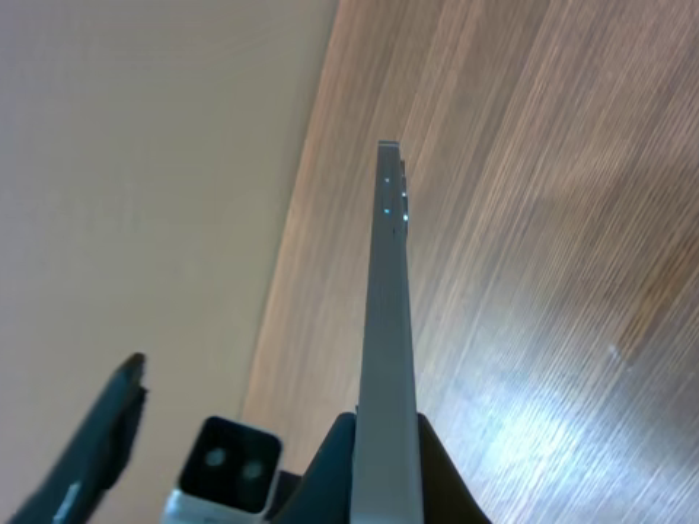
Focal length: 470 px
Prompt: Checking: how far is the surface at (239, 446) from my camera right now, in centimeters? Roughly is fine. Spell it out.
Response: Twenty-four centimetres

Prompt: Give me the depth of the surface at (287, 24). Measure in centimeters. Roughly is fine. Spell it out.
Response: Forty-seven centimetres

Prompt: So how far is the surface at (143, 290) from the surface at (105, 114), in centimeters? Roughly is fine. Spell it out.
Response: Nineteen centimetres

